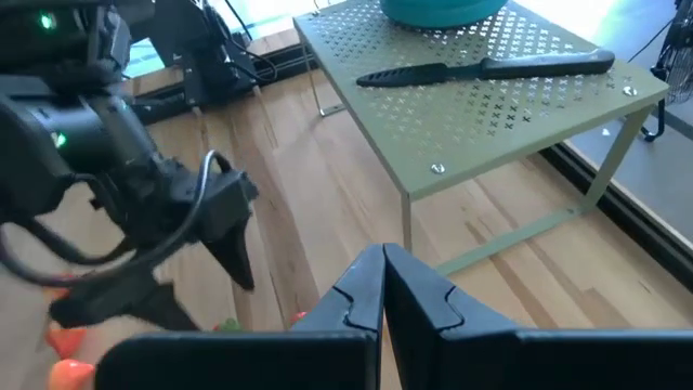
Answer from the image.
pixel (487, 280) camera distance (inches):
13.8
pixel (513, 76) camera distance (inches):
12.0
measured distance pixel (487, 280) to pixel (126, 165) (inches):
13.0
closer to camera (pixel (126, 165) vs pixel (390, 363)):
pixel (126, 165)
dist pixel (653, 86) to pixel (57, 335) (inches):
23.0
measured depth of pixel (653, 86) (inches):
10.9
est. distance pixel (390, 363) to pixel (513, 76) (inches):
10.9
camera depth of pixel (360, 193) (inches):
17.4
